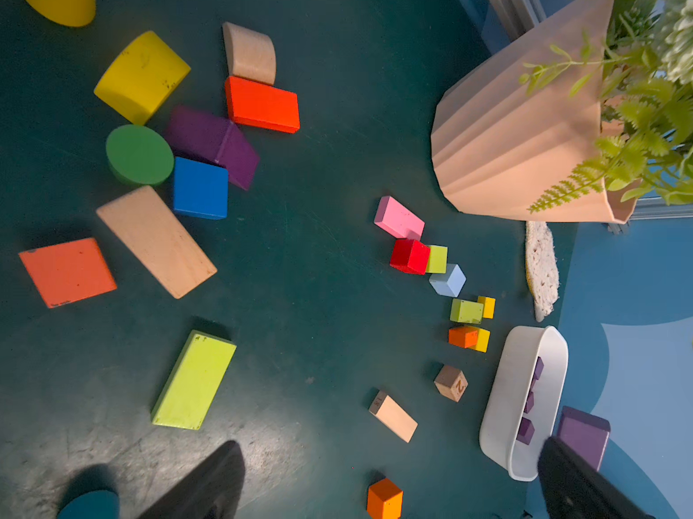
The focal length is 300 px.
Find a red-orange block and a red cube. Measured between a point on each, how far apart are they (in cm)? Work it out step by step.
Red-orange block: at (69, 272), depth ~ 16.3 cm
Red cube: at (410, 259), depth ~ 31.5 cm
Offset across the image ~ 19.7 cm
Depth offset = 31.5 - 16.3 = 15.2 cm
Distance = sqrt(offset across the image**2 + depth offset**2) = sqrt(19.7**2 + 15.2**2) = 24.9 cm
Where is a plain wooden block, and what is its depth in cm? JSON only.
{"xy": [137, 216], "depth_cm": 16.9}
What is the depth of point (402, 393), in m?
0.37
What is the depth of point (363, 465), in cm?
33.8
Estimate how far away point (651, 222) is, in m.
0.67
